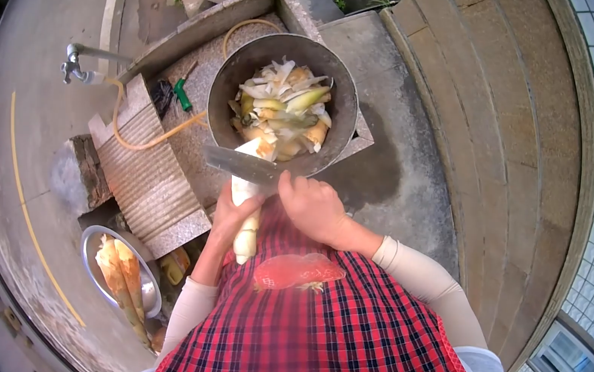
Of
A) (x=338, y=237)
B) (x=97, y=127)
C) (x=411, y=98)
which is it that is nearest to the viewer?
(x=338, y=237)

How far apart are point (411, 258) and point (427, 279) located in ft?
0.137

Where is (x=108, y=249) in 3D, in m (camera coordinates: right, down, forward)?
(-0.595, 0.199, 0.536)

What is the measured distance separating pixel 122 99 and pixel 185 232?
18.90 inches

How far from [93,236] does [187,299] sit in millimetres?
563

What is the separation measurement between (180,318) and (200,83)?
72.0 cm

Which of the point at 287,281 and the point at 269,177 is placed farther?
the point at 269,177

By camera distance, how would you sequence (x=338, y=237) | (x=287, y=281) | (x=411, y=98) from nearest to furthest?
(x=287, y=281), (x=338, y=237), (x=411, y=98)

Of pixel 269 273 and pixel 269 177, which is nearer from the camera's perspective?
pixel 269 273

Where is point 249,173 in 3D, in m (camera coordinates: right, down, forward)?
(-0.071, -0.019, 0.343)

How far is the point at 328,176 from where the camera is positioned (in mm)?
1332

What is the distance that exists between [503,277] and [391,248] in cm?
138.4

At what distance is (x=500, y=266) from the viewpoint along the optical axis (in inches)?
37.76

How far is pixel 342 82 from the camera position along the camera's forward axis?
481 mm

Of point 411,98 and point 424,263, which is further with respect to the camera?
point 411,98

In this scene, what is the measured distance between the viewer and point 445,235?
1.413 m

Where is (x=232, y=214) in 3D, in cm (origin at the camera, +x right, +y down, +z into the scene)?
(-10.2, 4.6, 35.8)

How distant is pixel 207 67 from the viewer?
2.300 feet

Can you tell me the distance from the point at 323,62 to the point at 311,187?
1.041ft

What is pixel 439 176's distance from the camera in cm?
135.3

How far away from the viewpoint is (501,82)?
603mm

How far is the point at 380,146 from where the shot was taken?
1260 millimetres

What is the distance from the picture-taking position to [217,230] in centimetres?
35.7
